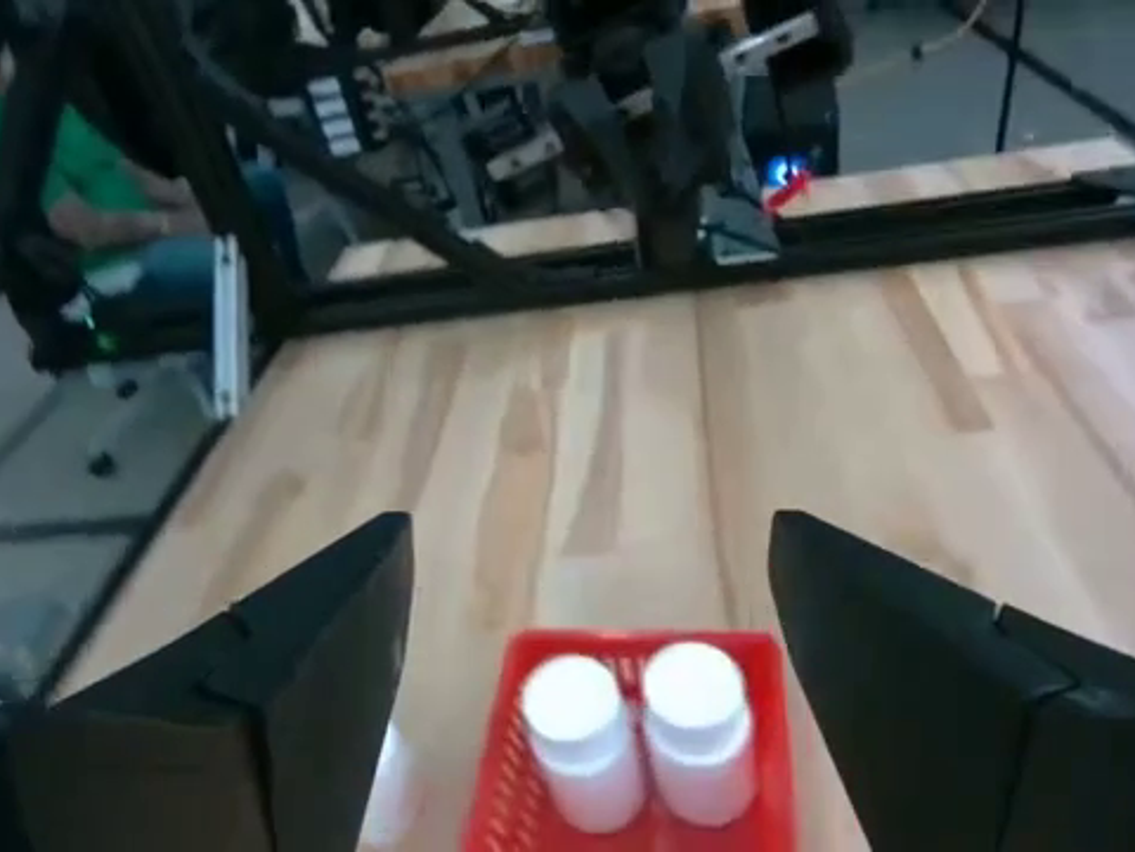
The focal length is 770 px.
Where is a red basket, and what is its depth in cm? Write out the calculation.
Pixel: (523, 815)
Endpoints: (485, 740), (788, 740)
Size in the image = 788 - 485 = 303 px
Physical size ~ 11.3 cm
Depth = focal length * physical size / size in the image = 770 * 11.3 / 303 = 28.7 cm
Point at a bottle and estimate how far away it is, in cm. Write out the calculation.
Pixel: (575, 711)
Endpoints: (537, 760), (629, 729)
Size in the image = sqrt((629 - 537)**2 + (760 - 729)**2) = 97 px
Physical size ~ 3.6 cm
Depth = focal length * physical size / size in the image = 770 * 3.6 / 97 = 28.6 cm
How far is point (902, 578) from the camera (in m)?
0.08
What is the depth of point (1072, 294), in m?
0.53
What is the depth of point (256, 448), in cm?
59.1
